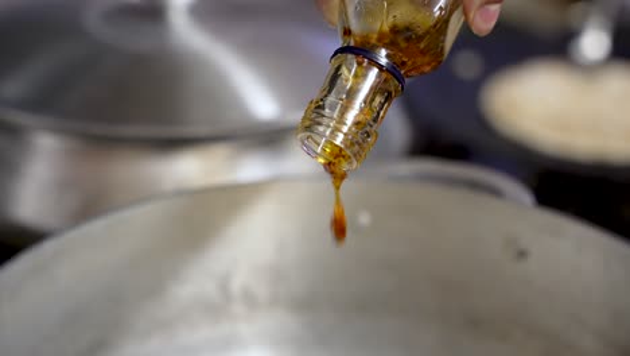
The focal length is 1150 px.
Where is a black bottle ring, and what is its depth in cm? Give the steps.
Pixel: (374, 61)
Endpoints: (339, 47), (404, 77)
Size in the image = √((404 − 339)² + (77 − 47)²) = 72 px
True size ≈ 2.8 cm
Depth = focal length × true size ÷ size in the image = 1150 × 2.8 ÷ 72 = 44.7 cm
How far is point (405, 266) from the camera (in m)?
0.57
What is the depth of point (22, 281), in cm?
48.5
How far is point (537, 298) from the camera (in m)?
0.55
